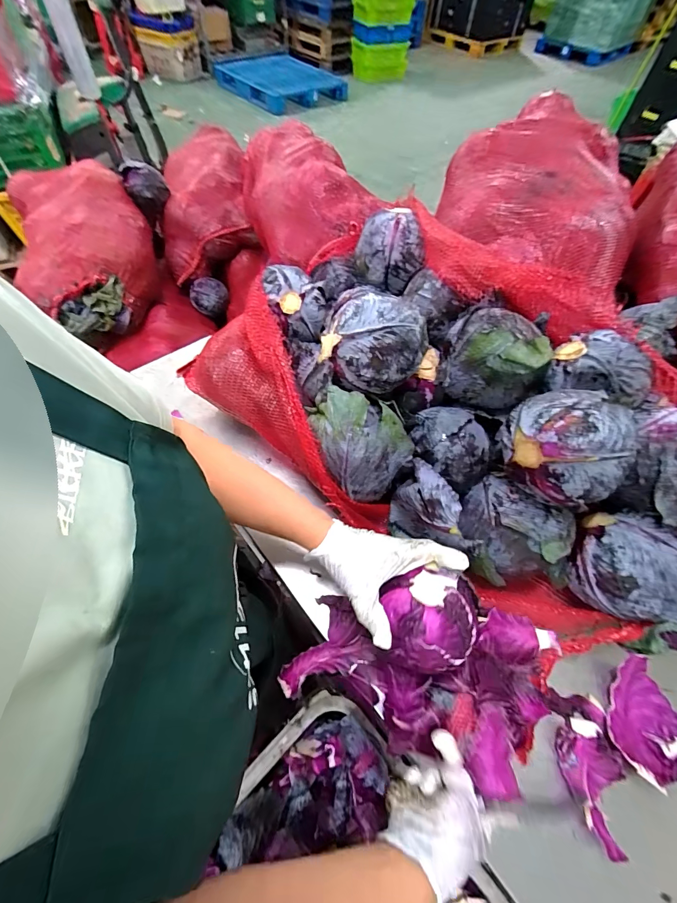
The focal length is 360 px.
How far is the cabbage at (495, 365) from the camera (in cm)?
50.2
